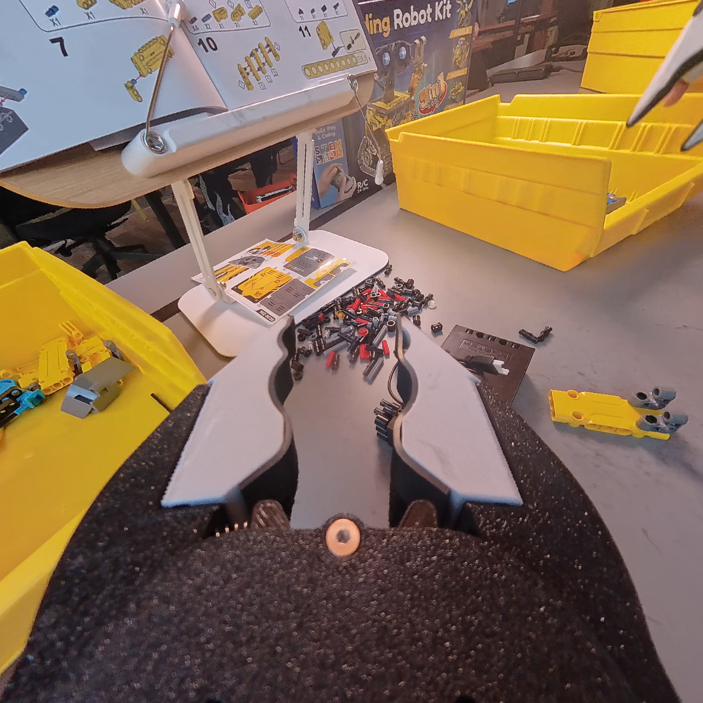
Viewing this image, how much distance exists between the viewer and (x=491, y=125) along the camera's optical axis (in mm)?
462

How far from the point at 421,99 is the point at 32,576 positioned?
67.0 cm

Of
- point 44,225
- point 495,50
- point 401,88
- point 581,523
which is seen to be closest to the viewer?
point 581,523

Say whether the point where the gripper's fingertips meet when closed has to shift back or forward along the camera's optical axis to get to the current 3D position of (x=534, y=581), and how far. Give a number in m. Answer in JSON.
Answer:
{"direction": "back", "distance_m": 0.106}

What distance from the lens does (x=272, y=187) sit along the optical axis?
2.034 meters

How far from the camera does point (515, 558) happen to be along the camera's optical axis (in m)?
0.053

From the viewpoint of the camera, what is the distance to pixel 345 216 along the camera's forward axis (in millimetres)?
474

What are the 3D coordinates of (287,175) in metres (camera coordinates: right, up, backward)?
(-0.496, 1.370, -2.302)

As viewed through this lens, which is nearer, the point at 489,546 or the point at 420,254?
the point at 489,546

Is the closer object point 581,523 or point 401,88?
point 581,523

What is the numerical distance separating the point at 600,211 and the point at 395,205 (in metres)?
0.296

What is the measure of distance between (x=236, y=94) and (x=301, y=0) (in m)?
0.118

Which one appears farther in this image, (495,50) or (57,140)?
(495,50)

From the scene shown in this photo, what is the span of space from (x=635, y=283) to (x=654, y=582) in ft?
0.810

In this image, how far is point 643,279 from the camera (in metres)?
0.270

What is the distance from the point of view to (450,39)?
453mm

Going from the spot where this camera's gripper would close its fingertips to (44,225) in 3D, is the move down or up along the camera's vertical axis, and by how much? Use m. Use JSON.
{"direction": "up", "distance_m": 0.656}

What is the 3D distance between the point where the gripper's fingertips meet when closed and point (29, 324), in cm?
35.3

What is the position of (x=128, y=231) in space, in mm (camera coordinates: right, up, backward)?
(-1815, 974, -2403)

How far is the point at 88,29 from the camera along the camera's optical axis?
15.0cm

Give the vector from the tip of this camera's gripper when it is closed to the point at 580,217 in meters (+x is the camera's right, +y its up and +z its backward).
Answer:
(0.196, 0.100, -0.100)

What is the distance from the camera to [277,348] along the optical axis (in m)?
0.110

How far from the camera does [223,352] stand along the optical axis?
28.1 centimetres

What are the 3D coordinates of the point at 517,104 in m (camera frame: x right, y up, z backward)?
(0.243, 0.361, -0.432)

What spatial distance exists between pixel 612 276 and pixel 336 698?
365 millimetres

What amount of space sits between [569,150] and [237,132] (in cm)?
43.7

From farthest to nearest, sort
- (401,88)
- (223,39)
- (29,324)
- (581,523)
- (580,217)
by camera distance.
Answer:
(401,88) > (29,324) > (580,217) > (223,39) > (581,523)
